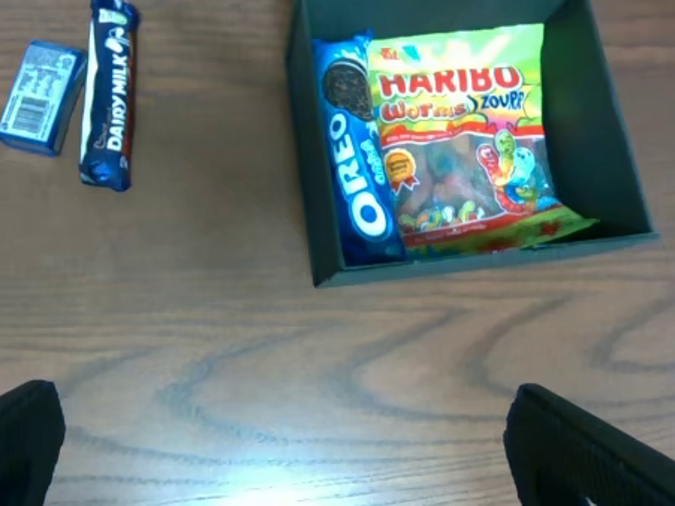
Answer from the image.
> please estimate depth for the small blue box seen at <42, 99>
Estimated at 337 millimetres.
> What's the 3D distance the Oreo pack seen at <371, 241> to the small blue box seen at <42, 99>?
Approximately 246 millimetres.
> Can you estimate how long the small blue box seen at <42, 99> is?
About 80 millimetres, I think.
